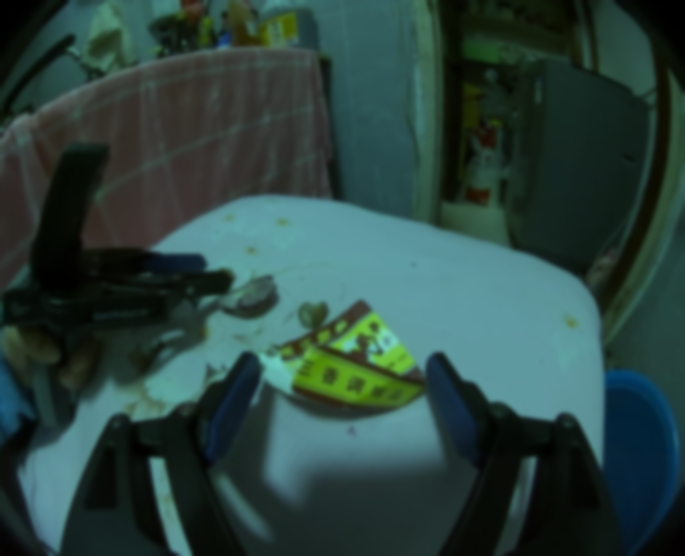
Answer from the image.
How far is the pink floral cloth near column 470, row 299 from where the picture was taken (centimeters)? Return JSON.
{"estimate_cm": 16.6}
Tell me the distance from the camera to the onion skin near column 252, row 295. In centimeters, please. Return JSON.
{"estimate_cm": 17.2}
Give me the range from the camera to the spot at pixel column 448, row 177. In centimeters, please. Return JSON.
{"estimate_cm": 129.4}
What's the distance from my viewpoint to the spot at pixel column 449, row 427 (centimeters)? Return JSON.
{"estimate_cm": 8.3}
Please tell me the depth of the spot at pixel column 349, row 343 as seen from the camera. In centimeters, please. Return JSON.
{"estimate_cm": 12.5}
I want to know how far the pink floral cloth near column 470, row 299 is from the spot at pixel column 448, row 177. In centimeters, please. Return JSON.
{"estimate_cm": 138.1}
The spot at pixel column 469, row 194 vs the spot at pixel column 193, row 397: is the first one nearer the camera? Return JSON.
{"estimate": false}
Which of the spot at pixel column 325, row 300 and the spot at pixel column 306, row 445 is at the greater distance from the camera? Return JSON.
{"estimate": "spot at pixel column 325, row 300"}
